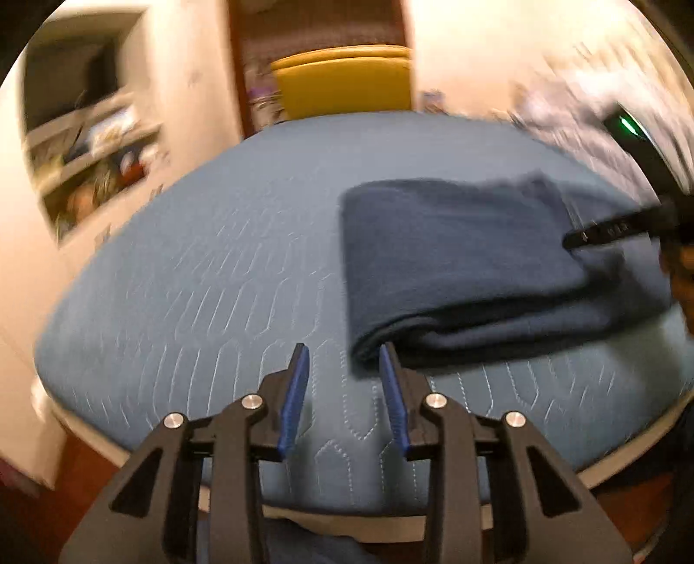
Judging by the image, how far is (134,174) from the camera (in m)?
1.067

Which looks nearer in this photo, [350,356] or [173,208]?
[350,356]

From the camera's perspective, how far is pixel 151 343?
7.03 inches

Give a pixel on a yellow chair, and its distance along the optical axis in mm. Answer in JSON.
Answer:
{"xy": [343, 87], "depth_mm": 1286}

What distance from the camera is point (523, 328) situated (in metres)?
0.143

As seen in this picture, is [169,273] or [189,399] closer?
[189,399]

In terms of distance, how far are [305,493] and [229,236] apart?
28.9 centimetres

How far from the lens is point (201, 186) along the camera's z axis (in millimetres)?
515

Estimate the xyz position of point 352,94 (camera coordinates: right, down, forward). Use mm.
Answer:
(38, -1163, 1330)

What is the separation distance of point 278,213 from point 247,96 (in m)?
2.547

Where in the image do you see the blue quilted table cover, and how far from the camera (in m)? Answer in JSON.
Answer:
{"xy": [195, 282], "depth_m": 0.238}

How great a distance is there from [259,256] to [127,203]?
1.415 metres

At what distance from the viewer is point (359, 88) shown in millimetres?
1291

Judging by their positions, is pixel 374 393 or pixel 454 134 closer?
pixel 374 393

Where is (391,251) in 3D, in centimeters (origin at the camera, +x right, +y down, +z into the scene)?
(3.3, -2.5, 19.4)

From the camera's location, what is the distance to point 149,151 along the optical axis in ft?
3.789

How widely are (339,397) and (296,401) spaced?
6.4 centimetres

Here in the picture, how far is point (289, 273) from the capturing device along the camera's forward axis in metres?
0.236

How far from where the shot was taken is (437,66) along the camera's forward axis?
1593 millimetres
